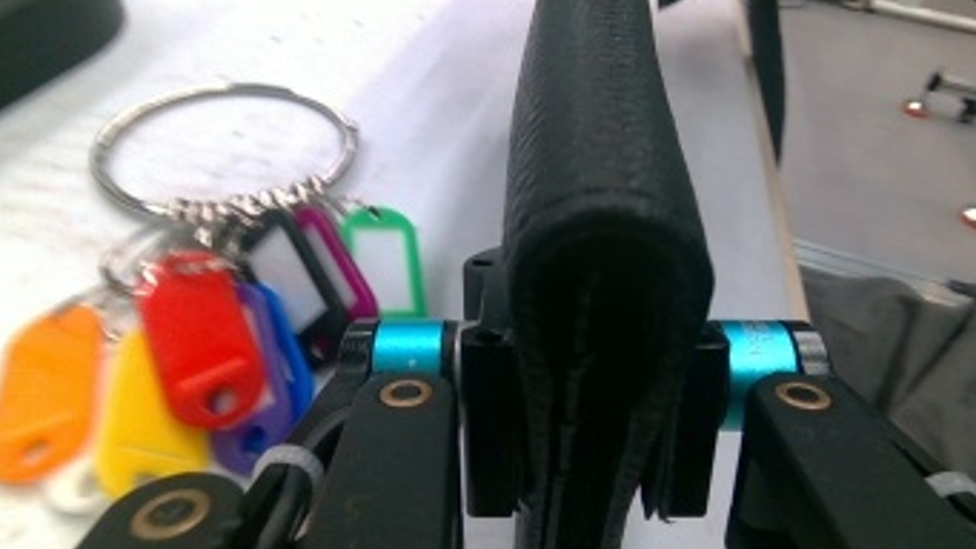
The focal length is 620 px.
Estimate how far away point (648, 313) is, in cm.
6.4
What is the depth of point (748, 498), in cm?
7.6
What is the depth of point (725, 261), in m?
0.210
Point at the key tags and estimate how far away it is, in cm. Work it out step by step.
Pixel: (198, 335)
Opposite edges: (150, 358), (249, 323)
Size in pixels = sqrt((249 - 150)**2 + (358 - 323)**2) = 105 px
Real size ~ 2.3 cm
Depth = focal length * real size / size in pixels = 620 * 2.3 / 105 = 13.6 cm
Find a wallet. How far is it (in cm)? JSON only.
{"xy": [602, 221], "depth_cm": 5.9}
